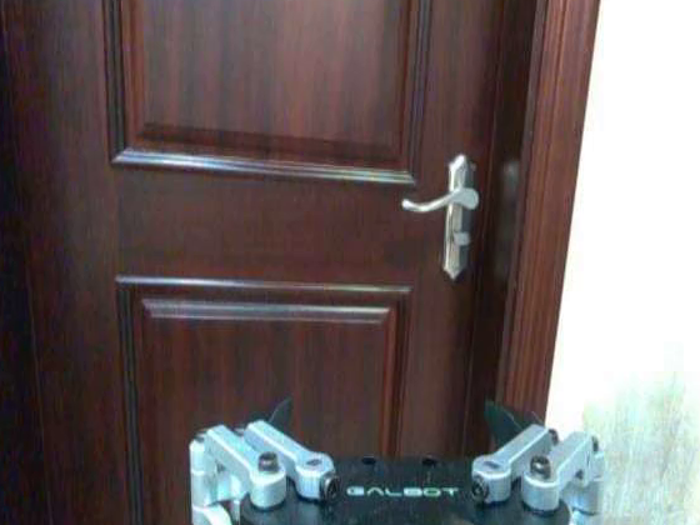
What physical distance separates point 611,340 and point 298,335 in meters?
0.513

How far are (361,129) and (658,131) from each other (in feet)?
1.463

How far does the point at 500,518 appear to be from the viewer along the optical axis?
12.3cm

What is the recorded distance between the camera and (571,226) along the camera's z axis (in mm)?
601

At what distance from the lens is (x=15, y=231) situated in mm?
596

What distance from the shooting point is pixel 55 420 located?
2.187ft

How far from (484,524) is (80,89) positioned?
2.229ft

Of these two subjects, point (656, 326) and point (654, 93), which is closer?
point (654, 93)

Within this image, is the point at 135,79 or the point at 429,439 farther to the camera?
the point at 429,439

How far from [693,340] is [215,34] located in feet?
2.773

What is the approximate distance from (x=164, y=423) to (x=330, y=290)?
32.4 centimetres

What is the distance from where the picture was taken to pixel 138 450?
0.692 m

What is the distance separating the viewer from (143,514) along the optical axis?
0.717 m

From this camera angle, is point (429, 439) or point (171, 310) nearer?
point (171, 310)

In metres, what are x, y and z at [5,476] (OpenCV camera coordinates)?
(-0.490, 0.230, 0.598)

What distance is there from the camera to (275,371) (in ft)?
2.274

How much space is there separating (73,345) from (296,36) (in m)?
0.497

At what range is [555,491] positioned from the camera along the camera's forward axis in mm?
124

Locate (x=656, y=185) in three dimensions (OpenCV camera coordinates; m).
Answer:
(0.472, -0.089, 0.603)

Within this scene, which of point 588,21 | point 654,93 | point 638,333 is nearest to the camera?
point 588,21

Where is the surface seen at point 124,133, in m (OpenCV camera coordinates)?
(-0.327, -0.141, 0.612)

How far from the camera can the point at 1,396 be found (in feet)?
1.924

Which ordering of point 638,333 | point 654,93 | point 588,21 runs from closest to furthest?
point 588,21 → point 654,93 → point 638,333
